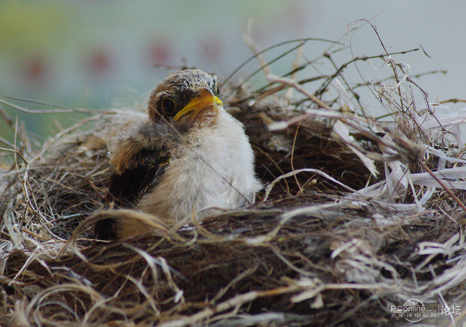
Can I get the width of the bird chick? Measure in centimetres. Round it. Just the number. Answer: 5
